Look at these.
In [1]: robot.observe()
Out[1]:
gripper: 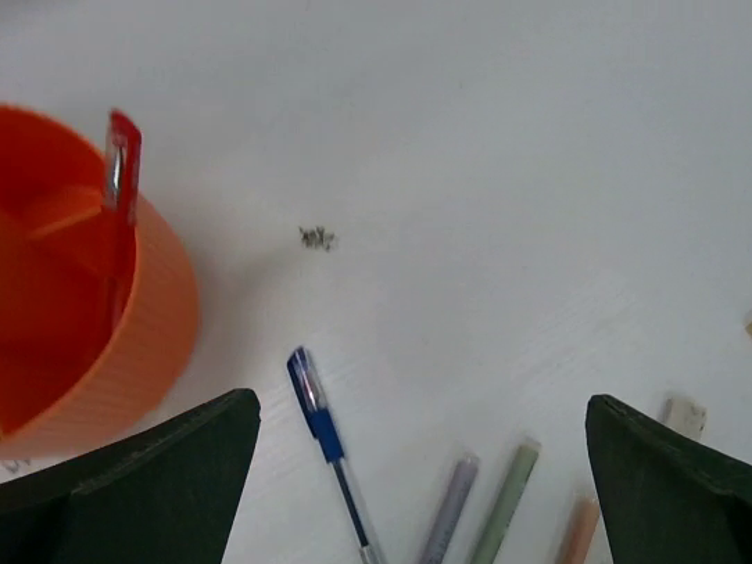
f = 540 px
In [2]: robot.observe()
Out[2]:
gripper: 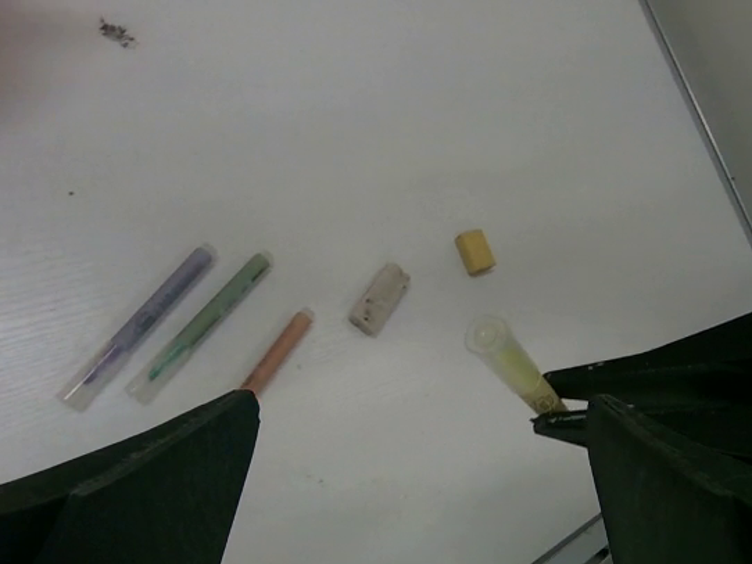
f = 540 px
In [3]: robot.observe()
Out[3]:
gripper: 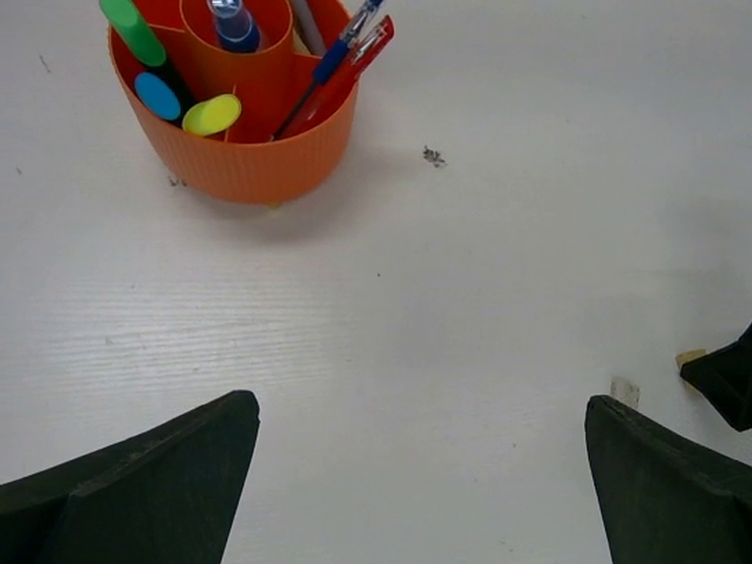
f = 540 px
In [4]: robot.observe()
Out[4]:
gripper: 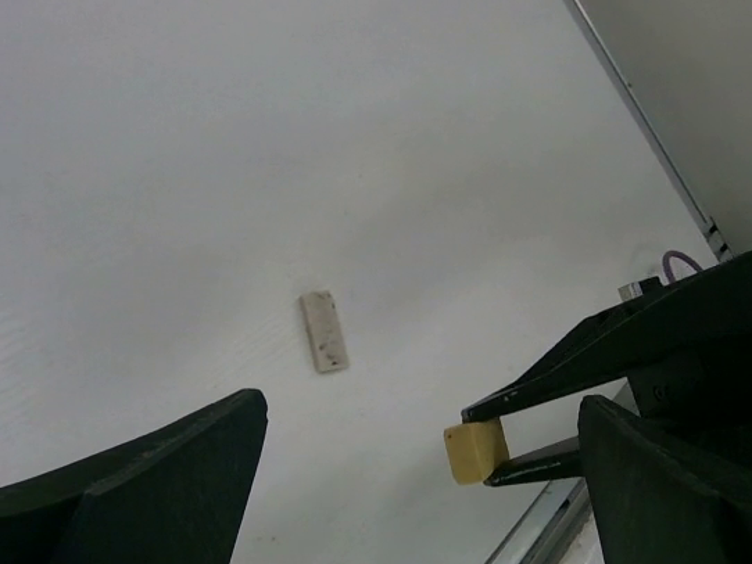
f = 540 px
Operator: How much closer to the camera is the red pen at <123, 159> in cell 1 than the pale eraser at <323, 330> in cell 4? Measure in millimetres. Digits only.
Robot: 154
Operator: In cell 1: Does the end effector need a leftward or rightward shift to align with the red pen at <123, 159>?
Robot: left
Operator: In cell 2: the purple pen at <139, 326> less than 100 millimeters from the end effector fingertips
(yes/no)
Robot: No
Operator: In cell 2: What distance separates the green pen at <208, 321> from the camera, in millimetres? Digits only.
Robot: 319
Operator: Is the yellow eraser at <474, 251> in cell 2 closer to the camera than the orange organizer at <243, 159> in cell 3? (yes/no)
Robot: No
